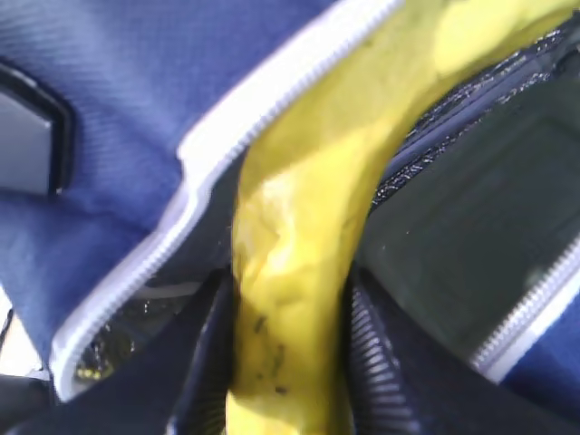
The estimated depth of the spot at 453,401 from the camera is 62 mm.
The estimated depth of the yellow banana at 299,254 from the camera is 93 mm.
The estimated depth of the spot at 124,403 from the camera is 62 mm.
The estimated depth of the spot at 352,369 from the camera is 102 mm.
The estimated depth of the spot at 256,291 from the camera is 95 mm.
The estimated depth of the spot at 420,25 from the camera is 88 mm.
